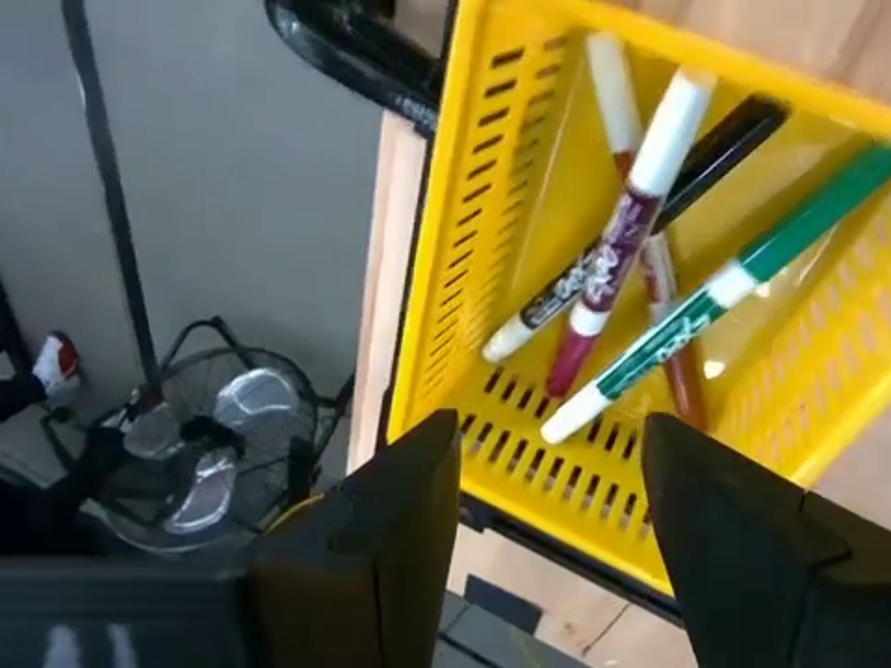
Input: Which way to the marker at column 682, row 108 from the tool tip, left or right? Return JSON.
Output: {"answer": "right"}
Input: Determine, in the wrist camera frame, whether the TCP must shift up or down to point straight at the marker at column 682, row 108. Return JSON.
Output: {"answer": "up"}
